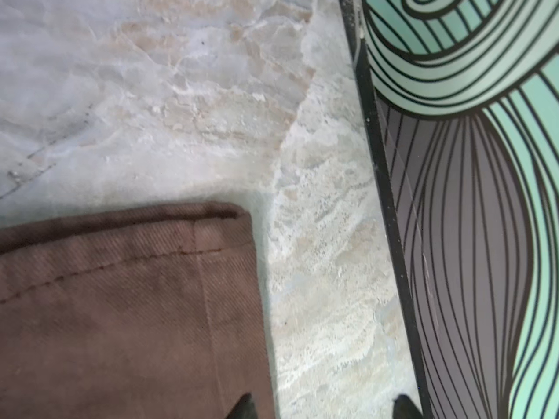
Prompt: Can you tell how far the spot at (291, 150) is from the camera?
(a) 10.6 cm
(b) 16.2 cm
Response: b

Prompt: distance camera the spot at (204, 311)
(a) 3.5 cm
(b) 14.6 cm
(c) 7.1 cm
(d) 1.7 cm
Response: b

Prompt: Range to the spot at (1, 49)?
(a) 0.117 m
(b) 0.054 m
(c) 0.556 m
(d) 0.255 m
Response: a

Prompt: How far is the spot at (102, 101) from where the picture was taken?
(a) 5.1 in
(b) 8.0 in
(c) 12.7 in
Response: a

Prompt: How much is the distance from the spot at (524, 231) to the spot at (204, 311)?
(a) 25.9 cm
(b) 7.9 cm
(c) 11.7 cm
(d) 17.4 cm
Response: d

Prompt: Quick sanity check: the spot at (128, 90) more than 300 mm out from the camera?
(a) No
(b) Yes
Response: a

